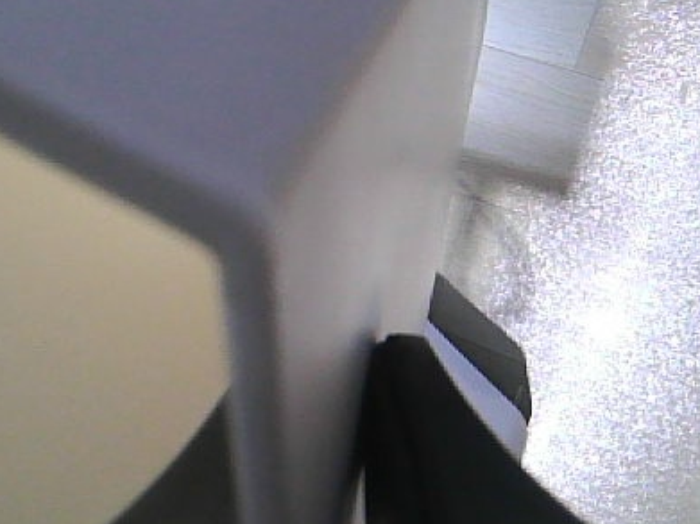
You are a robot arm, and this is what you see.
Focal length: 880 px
### I need to know which is nearer the camera, the thin white wall at (206,49) or the point at (439,201).
The thin white wall at (206,49).

### Q: distance between the thin white wall at (206,49) and the point at (70,304)? [centimetres]
23.0 centimetres.

### Quick one: the point at (580,489) nearer the lens than the point at (162,190)? (yes/no)
No.

### please estimate depth for the point at (70,304)
[centimetres]
30.8 centimetres.

